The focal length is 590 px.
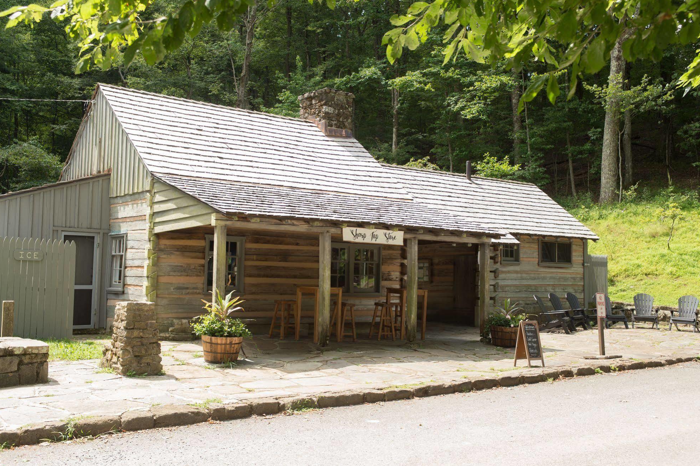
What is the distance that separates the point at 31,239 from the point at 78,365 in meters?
3.60

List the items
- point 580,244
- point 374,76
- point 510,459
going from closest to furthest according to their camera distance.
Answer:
point 510,459, point 580,244, point 374,76

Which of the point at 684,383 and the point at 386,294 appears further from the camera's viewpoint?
the point at 386,294

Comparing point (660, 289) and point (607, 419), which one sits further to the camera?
point (660, 289)

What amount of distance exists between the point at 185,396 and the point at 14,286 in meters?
6.08

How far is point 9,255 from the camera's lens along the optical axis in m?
11.0

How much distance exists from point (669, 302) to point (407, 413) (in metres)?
16.1

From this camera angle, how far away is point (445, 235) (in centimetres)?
1291

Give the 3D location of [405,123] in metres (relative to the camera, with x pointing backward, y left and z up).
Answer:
(-39.66, -3.70, 7.29)

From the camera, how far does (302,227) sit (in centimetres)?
1076

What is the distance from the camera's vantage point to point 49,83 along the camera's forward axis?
31.1 metres

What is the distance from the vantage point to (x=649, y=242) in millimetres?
24017

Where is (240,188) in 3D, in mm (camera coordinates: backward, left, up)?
(-12378, 2270, 928)

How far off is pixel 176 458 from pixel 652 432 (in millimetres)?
4557

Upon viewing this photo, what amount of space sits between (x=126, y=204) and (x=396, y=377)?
8.00 m

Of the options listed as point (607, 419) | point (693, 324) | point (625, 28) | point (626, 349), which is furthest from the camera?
point (693, 324)

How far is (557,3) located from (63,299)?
10.7 m

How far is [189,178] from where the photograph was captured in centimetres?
1254

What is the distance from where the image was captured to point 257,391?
734 centimetres

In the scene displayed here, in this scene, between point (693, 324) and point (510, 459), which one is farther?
point (693, 324)

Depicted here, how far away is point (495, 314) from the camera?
522 inches

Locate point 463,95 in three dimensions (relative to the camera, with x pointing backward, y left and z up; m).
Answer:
(-32.87, -6.28, 7.61)

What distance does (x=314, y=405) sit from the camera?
6.97m
